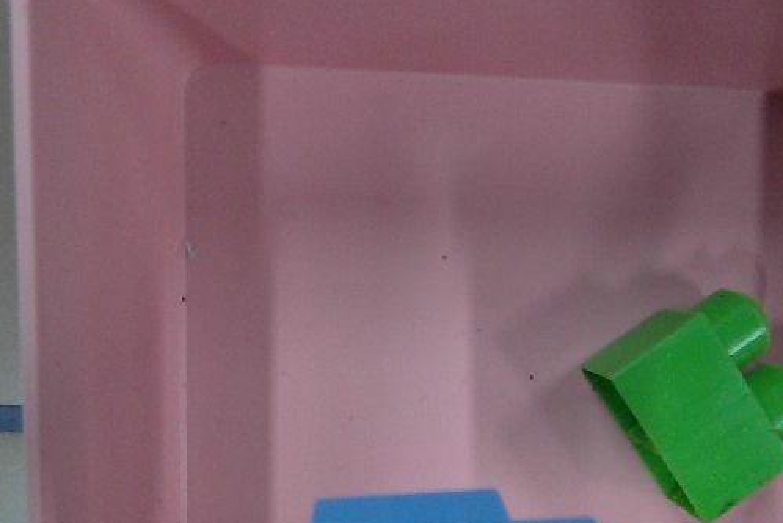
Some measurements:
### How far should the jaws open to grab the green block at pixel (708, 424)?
5.5 centimetres

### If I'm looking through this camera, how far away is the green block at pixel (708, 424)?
24.2 centimetres

